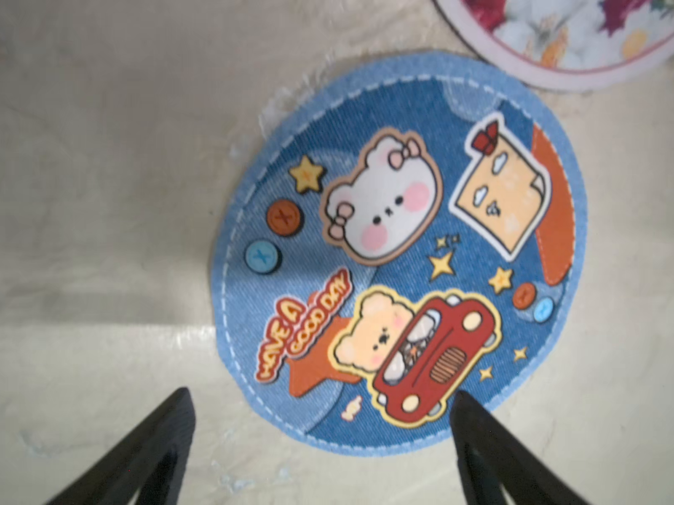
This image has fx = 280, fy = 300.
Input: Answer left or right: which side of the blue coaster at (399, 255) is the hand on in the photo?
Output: left
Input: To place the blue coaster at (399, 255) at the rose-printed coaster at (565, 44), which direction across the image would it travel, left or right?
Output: right
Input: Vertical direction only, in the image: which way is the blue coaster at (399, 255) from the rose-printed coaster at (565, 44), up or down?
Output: down
